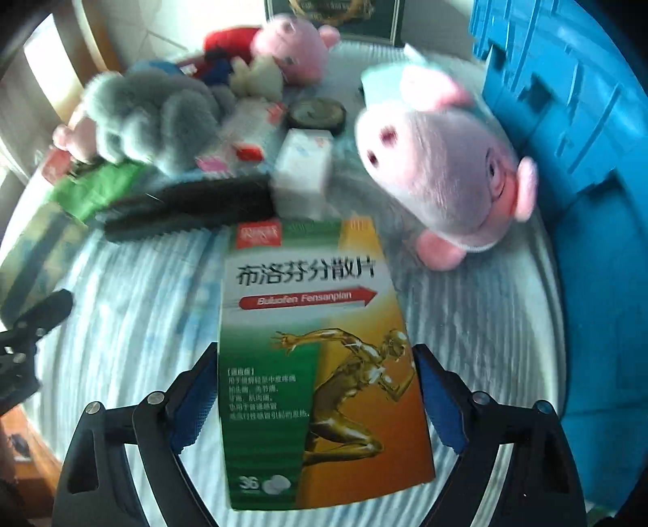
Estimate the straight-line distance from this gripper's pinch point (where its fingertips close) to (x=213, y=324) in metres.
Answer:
0.08

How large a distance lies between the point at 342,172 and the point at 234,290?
5.78 inches

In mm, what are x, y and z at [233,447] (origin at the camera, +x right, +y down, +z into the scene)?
(-32, 64, 73)

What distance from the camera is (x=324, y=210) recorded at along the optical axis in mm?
182

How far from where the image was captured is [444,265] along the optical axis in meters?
0.15

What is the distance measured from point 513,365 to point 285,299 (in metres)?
0.17

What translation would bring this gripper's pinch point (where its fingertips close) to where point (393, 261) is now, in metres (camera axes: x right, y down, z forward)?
(0.052, -0.047, 0.042)

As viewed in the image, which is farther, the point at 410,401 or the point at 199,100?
the point at 199,100

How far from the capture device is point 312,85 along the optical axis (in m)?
0.24

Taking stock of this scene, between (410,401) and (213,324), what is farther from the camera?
(213,324)

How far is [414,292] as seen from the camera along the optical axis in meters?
0.16

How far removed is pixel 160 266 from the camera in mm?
175

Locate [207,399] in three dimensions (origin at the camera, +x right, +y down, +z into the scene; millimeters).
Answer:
(-45, 50, 85)

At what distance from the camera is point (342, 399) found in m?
0.09

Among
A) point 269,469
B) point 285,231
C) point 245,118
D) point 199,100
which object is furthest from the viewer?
point 245,118

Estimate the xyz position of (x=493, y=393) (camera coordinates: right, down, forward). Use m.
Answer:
(0.126, 0.084, 0.132)

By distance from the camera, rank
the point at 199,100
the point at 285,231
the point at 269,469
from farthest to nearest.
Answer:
the point at 199,100 > the point at 285,231 > the point at 269,469

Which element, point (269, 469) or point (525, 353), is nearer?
point (269, 469)

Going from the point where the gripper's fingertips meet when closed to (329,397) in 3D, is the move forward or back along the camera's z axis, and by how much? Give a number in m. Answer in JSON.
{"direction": "back", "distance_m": 0.042}

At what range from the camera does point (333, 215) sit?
18.7cm

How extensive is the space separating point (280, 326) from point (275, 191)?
10.3 cm

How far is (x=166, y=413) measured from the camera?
2.46 inches

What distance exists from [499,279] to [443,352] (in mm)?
80

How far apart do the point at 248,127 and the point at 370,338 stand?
227 millimetres

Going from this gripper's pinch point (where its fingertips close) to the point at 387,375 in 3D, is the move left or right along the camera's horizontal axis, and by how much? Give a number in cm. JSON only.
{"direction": "right", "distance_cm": 2.7}

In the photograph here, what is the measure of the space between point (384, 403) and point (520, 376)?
0.14 metres

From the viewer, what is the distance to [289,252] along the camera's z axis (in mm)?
124
